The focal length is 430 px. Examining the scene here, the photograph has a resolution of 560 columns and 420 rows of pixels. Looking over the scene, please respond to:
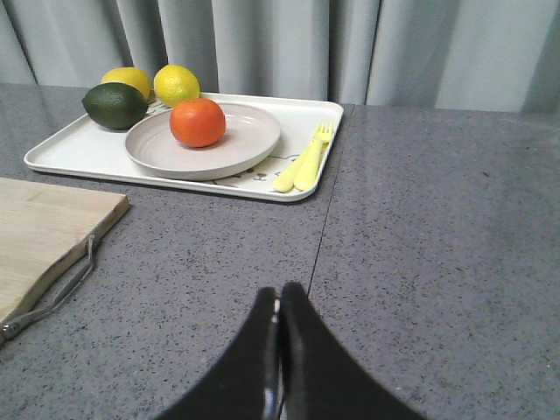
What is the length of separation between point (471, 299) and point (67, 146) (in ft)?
1.720

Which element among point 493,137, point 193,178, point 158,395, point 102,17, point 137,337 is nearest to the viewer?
point 158,395

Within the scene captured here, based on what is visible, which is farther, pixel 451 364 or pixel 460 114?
pixel 460 114

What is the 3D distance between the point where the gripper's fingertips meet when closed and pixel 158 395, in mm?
209

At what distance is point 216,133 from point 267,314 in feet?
1.557

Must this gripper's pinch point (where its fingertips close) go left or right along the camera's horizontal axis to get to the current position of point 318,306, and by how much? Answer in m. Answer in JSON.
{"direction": "right", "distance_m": 0.030}

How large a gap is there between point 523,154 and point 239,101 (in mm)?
412

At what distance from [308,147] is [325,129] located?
0.168ft

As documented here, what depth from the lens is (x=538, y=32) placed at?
57.8 centimetres

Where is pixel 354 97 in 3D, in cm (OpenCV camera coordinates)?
(12.2, -16.2, 68.2)

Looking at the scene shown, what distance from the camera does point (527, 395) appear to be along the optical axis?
277 mm

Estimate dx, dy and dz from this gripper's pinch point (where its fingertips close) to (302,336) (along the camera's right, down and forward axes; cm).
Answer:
(0.2, -0.5, -3.1)

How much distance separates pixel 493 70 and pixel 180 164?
46.3cm

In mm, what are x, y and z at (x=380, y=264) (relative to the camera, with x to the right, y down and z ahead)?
(90, 57, 380)

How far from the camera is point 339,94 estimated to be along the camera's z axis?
69.5cm

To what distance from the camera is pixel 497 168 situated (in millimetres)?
507

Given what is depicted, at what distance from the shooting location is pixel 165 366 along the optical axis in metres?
0.301

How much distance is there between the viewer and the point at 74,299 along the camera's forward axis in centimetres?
35.6

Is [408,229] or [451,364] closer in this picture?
[451,364]

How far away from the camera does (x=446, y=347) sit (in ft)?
1.011

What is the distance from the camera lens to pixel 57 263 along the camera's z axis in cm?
37.4

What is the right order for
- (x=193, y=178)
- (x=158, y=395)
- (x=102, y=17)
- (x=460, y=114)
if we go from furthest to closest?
(x=102, y=17), (x=460, y=114), (x=193, y=178), (x=158, y=395)

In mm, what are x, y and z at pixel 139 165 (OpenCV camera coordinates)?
(-170, -42, 533)

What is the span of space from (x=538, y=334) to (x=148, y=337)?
0.285 m

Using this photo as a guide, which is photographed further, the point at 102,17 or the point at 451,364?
the point at 102,17

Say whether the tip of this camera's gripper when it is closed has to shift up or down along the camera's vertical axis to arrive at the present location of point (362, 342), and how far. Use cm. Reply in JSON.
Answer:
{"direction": "down", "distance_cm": 7.1}

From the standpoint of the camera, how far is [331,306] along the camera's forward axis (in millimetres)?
342
